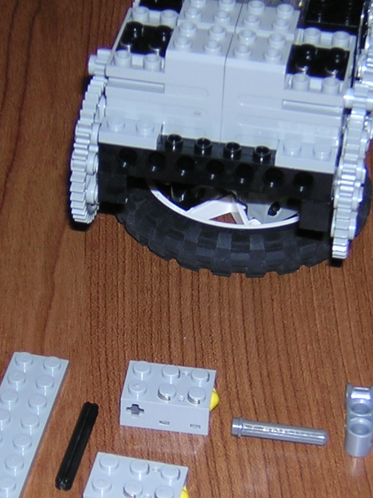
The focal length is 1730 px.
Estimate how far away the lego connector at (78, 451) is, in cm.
46.1
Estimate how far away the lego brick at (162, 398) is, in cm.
47.3
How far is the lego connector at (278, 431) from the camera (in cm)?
46.7
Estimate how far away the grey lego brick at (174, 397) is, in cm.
47.3
